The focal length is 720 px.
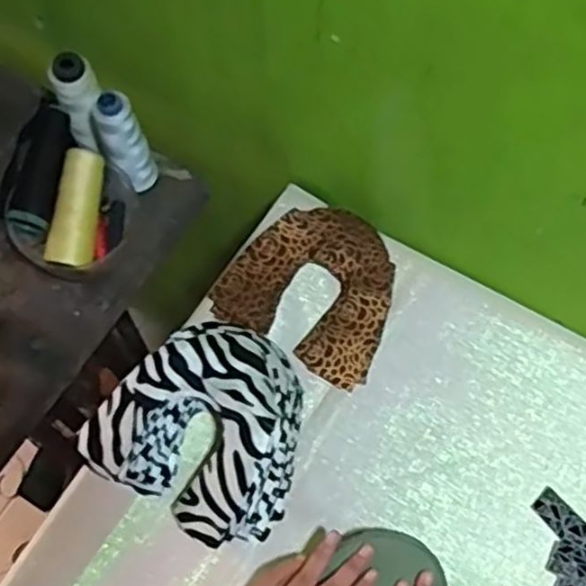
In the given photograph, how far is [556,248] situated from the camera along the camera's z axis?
628 millimetres

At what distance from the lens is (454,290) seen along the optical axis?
0.721 metres

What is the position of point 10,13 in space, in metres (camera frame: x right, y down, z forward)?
(-0.298, -0.289, 0.829)

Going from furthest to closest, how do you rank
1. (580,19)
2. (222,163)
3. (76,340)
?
(222,163)
(76,340)
(580,19)

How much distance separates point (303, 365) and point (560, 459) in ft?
0.832

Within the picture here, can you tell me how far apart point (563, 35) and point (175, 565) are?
0.502m

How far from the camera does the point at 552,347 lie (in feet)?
2.254

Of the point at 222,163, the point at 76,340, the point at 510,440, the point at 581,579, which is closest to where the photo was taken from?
the point at 581,579

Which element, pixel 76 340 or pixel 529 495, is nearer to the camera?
pixel 529 495

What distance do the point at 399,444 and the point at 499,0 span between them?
14.40 inches

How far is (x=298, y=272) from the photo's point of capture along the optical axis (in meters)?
0.714

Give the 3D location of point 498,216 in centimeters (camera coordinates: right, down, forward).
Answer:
(17.9, -6.3, 63.4)

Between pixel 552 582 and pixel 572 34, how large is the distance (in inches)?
16.80

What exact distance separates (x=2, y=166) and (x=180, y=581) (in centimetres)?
46.5

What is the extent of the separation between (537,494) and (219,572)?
295mm

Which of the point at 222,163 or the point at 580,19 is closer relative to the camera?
the point at 580,19

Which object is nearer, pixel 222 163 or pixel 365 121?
pixel 365 121

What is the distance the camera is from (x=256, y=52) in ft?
2.171

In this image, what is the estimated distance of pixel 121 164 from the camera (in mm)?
741

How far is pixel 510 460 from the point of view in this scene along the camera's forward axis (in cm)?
63.8

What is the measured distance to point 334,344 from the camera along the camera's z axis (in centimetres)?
68.2

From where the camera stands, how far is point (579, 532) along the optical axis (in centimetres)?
60.3

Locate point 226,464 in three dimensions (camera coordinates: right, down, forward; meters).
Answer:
(-0.056, 0.146, 0.592)
